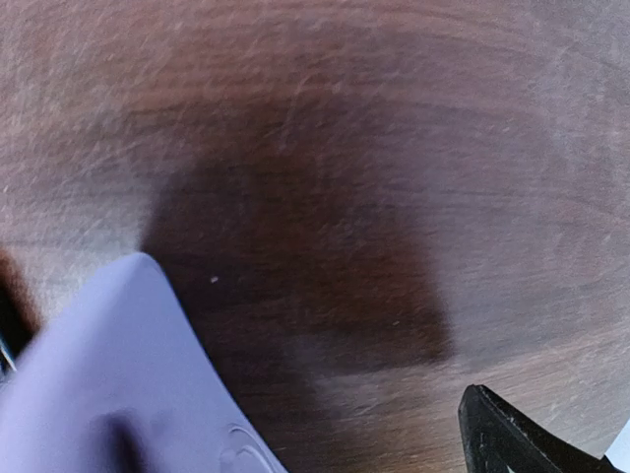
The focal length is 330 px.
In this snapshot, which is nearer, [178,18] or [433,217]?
[178,18]

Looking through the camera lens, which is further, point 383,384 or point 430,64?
point 383,384

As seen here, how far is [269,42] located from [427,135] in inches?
1.69

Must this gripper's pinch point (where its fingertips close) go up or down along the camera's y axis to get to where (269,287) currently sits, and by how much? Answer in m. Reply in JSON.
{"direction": "up", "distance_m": 0.041}

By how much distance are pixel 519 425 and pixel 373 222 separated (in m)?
0.065

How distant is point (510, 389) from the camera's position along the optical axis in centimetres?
10.8

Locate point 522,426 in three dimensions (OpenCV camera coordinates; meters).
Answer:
(0.051, 0.048, 0.064)

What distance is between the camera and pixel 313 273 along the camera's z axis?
8.5cm

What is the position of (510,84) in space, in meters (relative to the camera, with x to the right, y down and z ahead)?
(0.050, -0.039, 0.072)

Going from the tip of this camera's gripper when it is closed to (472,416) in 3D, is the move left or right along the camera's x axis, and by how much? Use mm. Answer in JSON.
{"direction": "right", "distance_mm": 46}

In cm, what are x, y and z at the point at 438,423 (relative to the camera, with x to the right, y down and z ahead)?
(4.6, 7.3, 11.0)

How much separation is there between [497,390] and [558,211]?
0.071 meters

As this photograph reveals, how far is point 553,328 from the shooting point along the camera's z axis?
100mm

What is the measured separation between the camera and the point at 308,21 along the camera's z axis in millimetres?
65

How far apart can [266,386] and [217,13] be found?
0.105 meters

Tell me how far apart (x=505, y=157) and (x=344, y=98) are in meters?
0.046

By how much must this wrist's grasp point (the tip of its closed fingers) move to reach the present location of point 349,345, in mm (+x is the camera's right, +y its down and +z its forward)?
(7, -22, 1)

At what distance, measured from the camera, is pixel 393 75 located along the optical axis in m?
0.070

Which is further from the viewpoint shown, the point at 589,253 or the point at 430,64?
the point at 589,253

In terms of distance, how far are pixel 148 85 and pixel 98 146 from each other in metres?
0.020

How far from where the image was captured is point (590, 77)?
0.071 metres

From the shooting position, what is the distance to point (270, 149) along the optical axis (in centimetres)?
7.4

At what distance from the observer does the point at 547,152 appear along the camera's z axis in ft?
0.257

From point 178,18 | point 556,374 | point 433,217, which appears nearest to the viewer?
point 178,18

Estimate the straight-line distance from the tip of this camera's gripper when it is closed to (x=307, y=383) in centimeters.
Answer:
1.1

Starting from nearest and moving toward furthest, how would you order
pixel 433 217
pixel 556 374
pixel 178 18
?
1. pixel 178 18
2. pixel 433 217
3. pixel 556 374

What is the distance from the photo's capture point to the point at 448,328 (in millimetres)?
94
